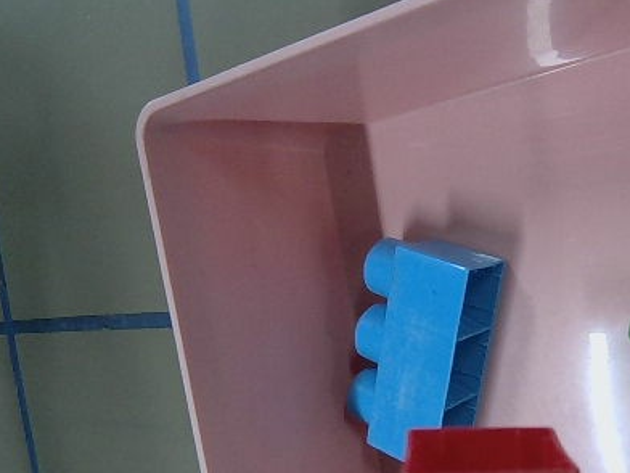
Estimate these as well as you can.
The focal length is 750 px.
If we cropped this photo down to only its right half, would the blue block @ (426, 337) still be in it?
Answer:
Yes
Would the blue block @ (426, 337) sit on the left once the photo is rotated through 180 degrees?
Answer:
Yes
